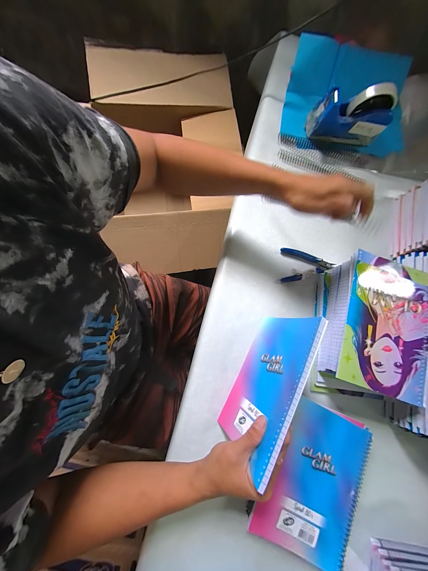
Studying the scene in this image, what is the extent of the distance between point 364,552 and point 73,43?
1.75 m

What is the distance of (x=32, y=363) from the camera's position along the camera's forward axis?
176 millimetres

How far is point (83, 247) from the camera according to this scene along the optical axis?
0.712 ft

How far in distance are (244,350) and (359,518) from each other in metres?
0.34

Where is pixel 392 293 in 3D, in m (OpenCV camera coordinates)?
(0.303, 0.014, 0.350)

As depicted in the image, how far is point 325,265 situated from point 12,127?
1.544 ft

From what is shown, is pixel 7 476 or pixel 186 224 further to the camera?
pixel 186 224

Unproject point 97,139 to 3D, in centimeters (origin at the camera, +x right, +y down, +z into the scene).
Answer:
(-10.9, -13.7, 19.4)

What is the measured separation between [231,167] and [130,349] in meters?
0.31

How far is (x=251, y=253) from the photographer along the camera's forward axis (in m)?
0.42

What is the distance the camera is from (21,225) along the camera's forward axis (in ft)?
0.50

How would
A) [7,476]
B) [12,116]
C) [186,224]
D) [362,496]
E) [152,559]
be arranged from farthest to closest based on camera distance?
[186,224], [362,496], [152,559], [7,476], [12,116]

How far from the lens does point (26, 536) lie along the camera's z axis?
0.668 feet

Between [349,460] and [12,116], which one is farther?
[349,460]

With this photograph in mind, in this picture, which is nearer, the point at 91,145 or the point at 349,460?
the point at 91,145

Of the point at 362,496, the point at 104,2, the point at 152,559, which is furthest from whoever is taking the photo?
the point at 104,2

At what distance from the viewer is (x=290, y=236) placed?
0.43 m

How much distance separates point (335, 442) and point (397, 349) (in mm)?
182

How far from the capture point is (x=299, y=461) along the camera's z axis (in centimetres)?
32.2

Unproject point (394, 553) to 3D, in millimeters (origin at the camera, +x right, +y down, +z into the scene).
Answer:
(286, 426, 328)

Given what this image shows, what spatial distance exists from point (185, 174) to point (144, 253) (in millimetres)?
322

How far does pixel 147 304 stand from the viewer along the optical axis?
0.46 metres

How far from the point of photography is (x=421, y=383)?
1.069ft
